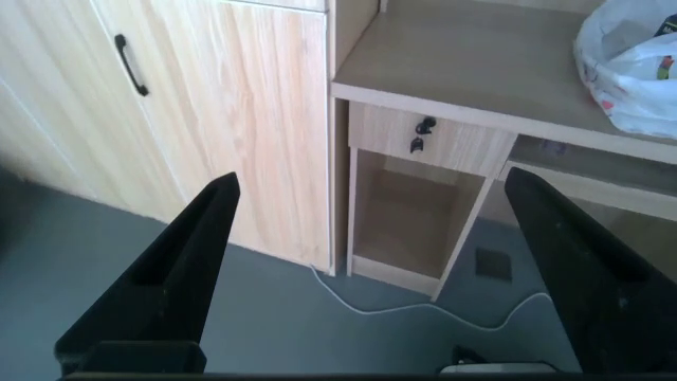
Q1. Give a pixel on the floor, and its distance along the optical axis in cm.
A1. (264, 316), 101.7 cm

